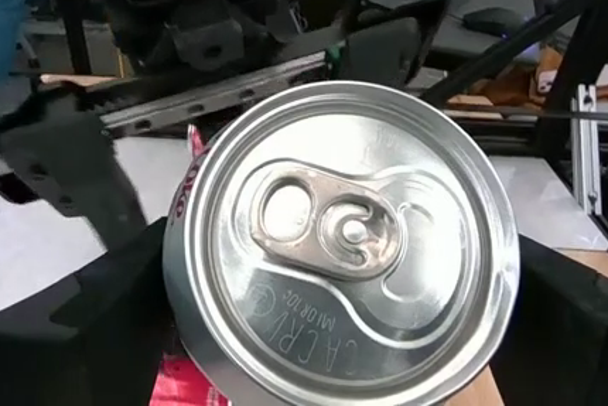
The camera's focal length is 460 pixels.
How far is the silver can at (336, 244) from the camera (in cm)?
8.3
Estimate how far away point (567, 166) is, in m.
0.579
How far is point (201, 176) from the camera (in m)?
0.084
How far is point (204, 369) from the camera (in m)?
0.081
